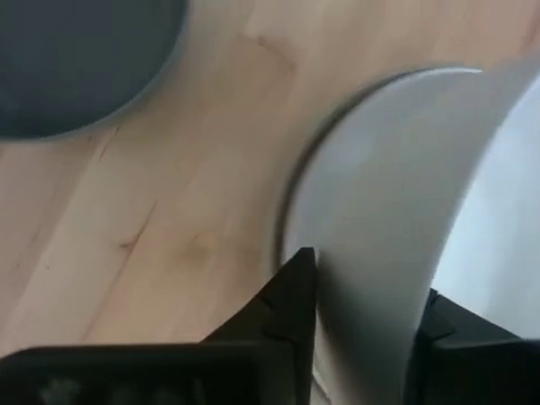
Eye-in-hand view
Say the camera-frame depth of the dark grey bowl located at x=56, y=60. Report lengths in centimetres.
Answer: approx. 21.7 cm
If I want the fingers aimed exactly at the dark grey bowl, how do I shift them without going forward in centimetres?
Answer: left 16.2 cm, then up 5.8 cm
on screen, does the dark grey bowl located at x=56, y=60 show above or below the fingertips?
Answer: above
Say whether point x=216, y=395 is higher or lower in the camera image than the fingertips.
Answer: lower
